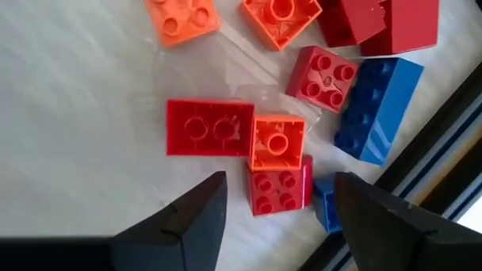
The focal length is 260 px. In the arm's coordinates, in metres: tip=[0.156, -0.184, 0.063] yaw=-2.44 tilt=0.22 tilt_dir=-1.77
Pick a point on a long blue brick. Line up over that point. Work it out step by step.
Long blue brick: at (377, 107)
Going straight down, the gripper lands at: (258, 156)
Error right in the image ~ 0.070 m
Error up in the image ~ 0.029 m
Image right, in the arm's axes = (cos(yaw), sin(yaw)) = (cos(-2.44), sin(-2.44)) = (-0.764, -0.645)
Image up, in the arm's axes = (-sin(yaw), cos(yaw)) = (0.645, -0.764)
Move = error right * image right + error up * image up = 0.070 * (-0.764, -0.645) + 0.029 * (0.645, -0.764) = (-0.035, -0.067) m
Target = tip + move = (0.156, -0.184) + (-0.035, -0.067) = (0.121, -0.251) m
Distance to move = sqrt((-0.035)**2 + (-0.067)**2) = 0.076 m
Lined up to begin with (within 0.02 m)? 0.076 >= 0.02, so no
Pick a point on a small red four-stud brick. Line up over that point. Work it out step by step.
Small red four-stud brick: at (279, 186)
Going straight down, the gripper lands at: (258, 156)
Error right in the image ~ 0.015 m
Error up in the image ~ -0.023 m
Image right, in the arm's axes = (cos(yaw), sin(yaw)) = (cos(-2.44), sin(-2.44)) = (-0.764, -0.645)
Image up, in the arm's axes = (-sin(yaw), cos(yaw)) = (0.645, -0.764)
Move = error right * image right + error up * image up = 0.015 * (-0.764, -0.645) + (-0.023) * (0.645, -0.764) = (-0.026, 0.008) m
Target = tip + move = (0.156, -0.184) + (-0.026, 0.008) = (0.130, -0.176) m
Distance to move = sqrt((-0.026)**2 + 0.008**2) = 0.027 m
Lined up to begin with (within 0.02 m)? 0.027 >= 0.02, so no
